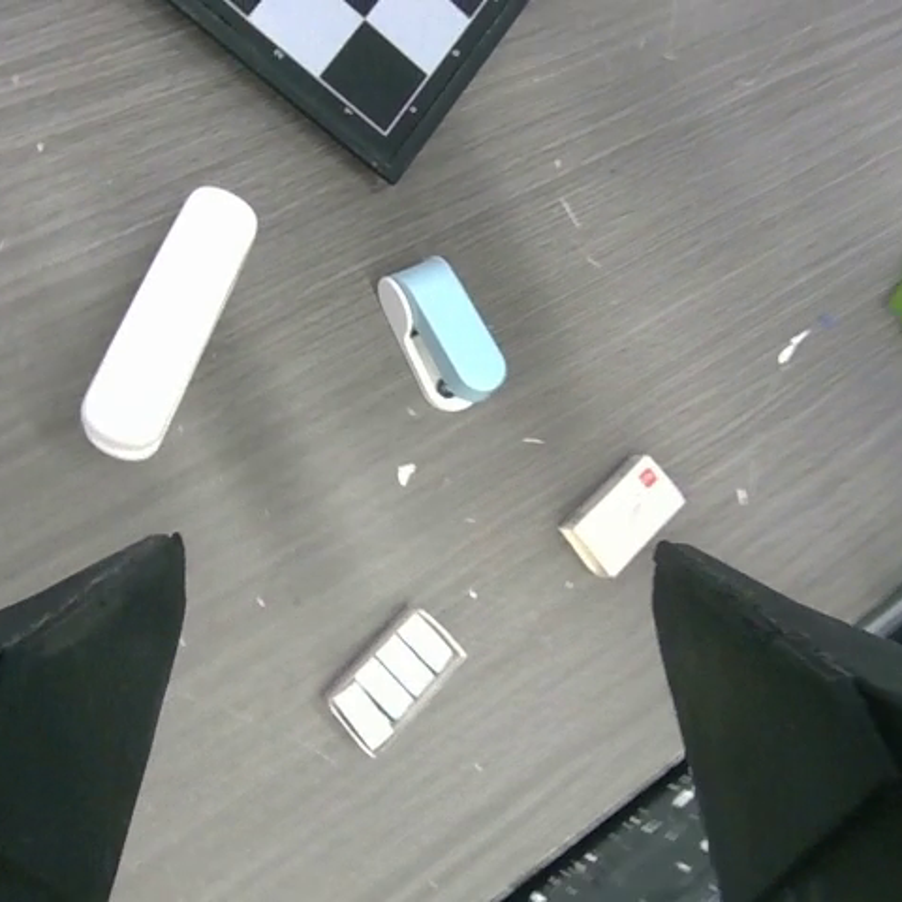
The camera's distance to the chessboard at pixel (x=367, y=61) comes out to 34 cm.
The side of the gripper that the chessboard is on is the left.
